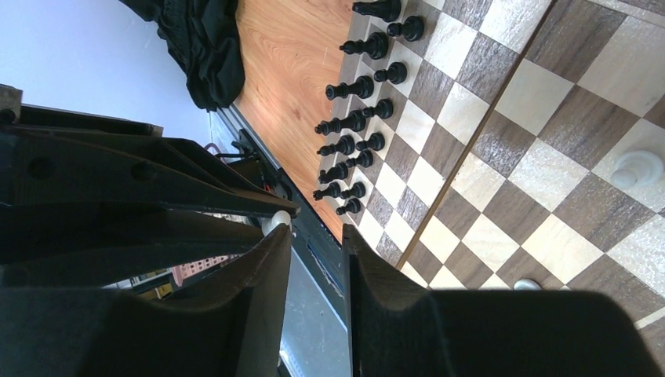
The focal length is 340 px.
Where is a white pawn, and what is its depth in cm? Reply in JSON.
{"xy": [641, 168], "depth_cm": 14.4}
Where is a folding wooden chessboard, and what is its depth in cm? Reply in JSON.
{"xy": [527, 98], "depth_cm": 17.7}
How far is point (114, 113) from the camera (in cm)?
70.6
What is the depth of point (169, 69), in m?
0.70
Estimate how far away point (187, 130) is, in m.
0.82
